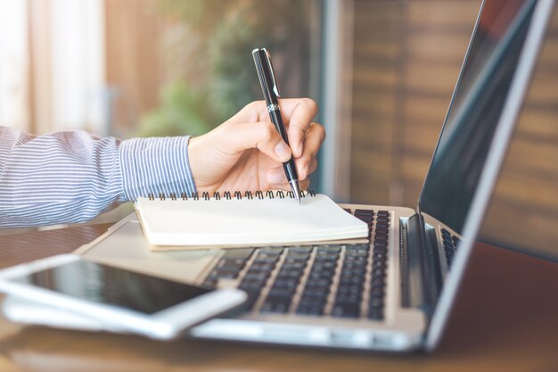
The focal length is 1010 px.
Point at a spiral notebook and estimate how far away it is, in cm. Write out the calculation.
Pixel: (243, 219)
Opposite edges: (140, 219), (365, 223)
Apparent span = √((365 - 140)² + (223 - 219)²) = 225 px
Physical span ≈ 16.4 cm
Distance from the camera = focal length · physical span / apparent span = 1010 · 16.4 / 225 = 73.6 cm
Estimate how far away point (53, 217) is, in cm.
92.9
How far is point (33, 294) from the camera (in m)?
0.597
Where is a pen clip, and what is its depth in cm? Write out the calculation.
Pixel: (272, 72)
Opposite edges: (265, 48), (278, 96)
Apparent span = √((278 - 265)² + (96 - 48)²) = 50 px
Physical span ≈ 4.5 cm
Distance from the camera = focal length · physical span / apparent span = 1010 · 4.5 / 50 = 90.9 cm
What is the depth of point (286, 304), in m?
0.590
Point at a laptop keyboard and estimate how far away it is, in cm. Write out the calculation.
Pixel: (313, 276)
Opposite edges: (204, 283), (386, 267)
Apparent span = √((386 - 204)² + (283 - 267)²) = 183 px
Physical span ≈ 11.5 cm
Distance from the camera = focal length · physical span / apparent span = 1010 · 11.5 / 183 = 63.5 cm
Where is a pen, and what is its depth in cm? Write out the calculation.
Pixel: (275, 109)
Opposite edges: (258, 48), (299, 203)
Apparent span = √((299 - 258)² + (203 - 48)²) = 160 px
Physical span ≈ 14.4 cm
Distance from the camera = focal length · physical span / apparent span = 1010 · 14.4 / 160 = 90.9 cm
